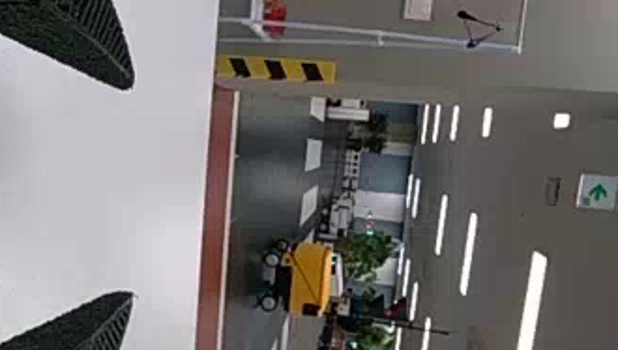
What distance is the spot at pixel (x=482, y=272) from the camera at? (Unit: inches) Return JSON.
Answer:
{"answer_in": 218}
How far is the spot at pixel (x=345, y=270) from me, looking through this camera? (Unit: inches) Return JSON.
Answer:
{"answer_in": 347}
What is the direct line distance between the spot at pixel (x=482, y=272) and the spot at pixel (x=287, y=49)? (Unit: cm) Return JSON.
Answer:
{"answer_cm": 470}
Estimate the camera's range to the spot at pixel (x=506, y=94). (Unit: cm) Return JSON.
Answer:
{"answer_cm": 212}
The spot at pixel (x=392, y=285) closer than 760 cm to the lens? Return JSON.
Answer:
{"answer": false}
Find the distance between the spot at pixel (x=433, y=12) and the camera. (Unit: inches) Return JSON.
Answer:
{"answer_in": 76}
